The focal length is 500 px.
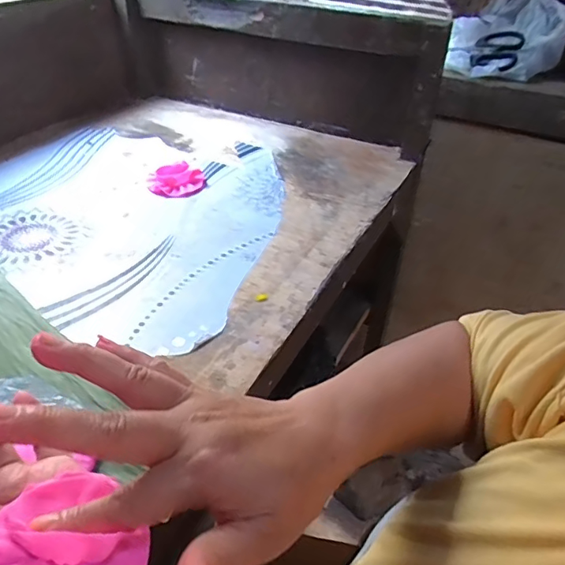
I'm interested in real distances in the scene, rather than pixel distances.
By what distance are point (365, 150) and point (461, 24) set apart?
230 millimetres

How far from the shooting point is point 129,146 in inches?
29.17

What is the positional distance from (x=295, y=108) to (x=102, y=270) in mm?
476

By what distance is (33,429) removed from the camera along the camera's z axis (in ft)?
0.648

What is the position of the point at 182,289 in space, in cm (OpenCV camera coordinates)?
(-9.7, 0.6, 48.5)

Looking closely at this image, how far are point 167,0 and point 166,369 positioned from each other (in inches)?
28.18

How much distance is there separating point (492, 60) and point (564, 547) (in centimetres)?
67.1

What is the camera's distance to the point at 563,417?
27.0 cm

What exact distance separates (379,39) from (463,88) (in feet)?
0.474

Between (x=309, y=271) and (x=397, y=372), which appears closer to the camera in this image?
(x=397, y=372)

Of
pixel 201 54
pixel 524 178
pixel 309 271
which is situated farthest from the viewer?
pixel 201 54

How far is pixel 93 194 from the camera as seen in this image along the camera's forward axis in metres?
0.624

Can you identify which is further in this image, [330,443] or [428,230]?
[428,230]

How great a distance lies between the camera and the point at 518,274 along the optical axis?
84.6cm

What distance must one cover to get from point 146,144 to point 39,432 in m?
0.611

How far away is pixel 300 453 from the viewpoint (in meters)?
0.235

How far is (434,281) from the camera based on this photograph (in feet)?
3.039

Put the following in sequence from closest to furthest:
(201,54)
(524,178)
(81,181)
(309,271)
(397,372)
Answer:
(397,372) → (309,271) → (81,181) → (524,178) → (201,54)

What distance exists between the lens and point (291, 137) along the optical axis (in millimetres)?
777

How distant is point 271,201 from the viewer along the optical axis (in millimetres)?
621

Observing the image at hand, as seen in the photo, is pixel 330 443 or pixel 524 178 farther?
pixel 524 178

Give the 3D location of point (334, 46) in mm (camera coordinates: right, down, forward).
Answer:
(73, -336, 701)

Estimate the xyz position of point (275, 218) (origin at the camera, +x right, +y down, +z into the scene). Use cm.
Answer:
(-0.8, -7.6, 59.0)
